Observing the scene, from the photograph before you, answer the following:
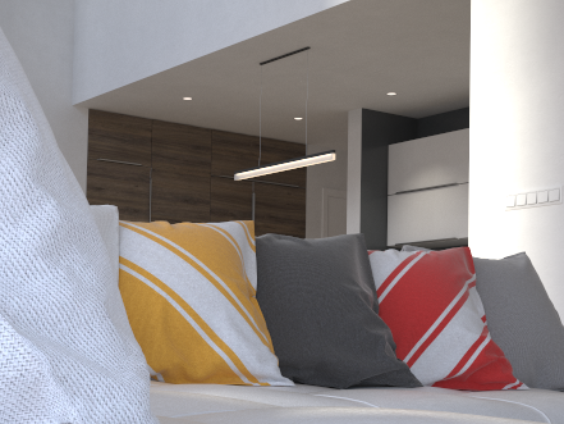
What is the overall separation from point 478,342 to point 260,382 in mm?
733

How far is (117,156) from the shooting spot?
9081 mm

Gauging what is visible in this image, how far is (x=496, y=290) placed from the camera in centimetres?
325

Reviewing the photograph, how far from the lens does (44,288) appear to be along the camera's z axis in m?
0.57

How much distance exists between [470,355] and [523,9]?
2.90 m

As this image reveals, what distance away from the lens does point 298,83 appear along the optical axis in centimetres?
822

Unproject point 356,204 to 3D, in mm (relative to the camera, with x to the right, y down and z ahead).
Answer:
(563, -54, 8873)

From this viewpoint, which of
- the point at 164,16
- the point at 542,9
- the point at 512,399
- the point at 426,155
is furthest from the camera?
the point at 426,155

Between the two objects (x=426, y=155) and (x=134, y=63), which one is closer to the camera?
(x=134, y=63)

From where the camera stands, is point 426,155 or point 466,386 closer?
point 466,386

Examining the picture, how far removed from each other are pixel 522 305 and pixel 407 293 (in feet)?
1.53

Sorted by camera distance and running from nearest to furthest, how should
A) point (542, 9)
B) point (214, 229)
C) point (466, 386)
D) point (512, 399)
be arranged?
point (512, 399), point (214, 229), point (466, 386), point (542, 9)

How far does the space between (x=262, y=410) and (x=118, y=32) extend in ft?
24.9

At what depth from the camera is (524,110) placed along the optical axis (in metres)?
5.38

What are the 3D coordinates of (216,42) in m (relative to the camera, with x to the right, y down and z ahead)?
(-0.42, -1.08, 7.37)

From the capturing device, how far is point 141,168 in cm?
921

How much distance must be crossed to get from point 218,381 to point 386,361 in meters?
0.46

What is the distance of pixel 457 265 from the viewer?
313 centimetres

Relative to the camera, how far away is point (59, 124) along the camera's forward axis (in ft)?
28.8

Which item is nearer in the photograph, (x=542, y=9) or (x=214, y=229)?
(x=214, y=229)

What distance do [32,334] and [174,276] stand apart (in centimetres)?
193

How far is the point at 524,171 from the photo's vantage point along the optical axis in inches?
210

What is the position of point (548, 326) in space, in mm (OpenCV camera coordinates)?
(743, 323, 3276)
